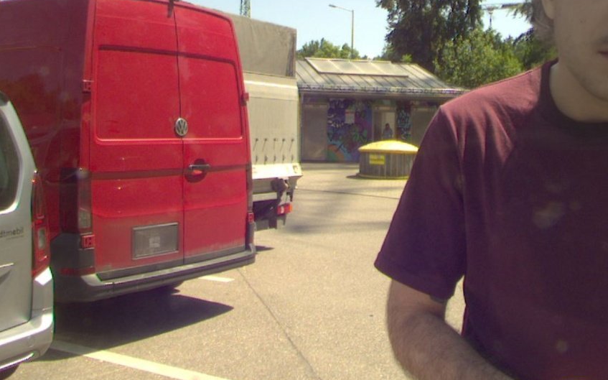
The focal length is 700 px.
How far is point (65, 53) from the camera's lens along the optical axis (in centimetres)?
492

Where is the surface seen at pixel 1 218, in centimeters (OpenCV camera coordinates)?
(-170, 14, 370)

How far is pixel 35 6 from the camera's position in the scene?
5149mm

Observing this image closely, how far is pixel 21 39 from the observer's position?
17.0 feet

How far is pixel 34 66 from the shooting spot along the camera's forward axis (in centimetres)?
510

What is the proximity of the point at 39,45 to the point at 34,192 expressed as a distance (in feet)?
5.21

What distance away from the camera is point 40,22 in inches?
201

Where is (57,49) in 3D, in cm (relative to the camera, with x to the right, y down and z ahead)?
(-191, -98, 495)

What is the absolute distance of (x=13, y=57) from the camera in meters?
5.27

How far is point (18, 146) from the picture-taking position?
3771mm

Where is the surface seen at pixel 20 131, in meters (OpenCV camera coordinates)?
(-1.70, -0.32, 3.89)

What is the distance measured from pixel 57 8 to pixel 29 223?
1870 millimetres

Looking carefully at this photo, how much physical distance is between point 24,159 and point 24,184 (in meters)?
0.13

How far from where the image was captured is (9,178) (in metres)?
3.85

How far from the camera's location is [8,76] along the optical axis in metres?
5.26
